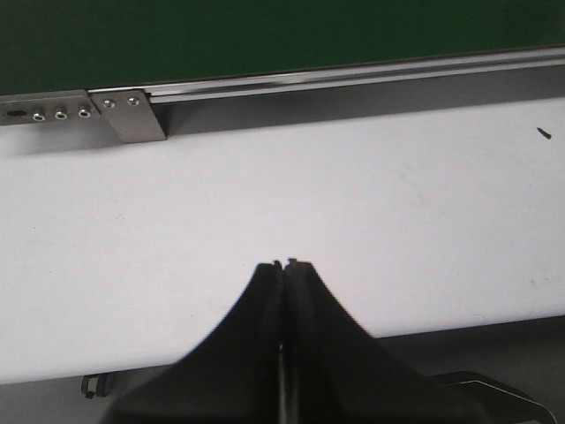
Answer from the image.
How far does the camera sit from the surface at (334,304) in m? 0.092 metres
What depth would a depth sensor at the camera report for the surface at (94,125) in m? 0.347 metres
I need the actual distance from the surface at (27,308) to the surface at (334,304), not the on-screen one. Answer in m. 0.284 metres
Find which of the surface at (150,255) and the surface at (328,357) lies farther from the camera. The surface at (150,255)
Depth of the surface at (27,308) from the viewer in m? 0.299 metres
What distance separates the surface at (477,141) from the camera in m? 0.351 metres
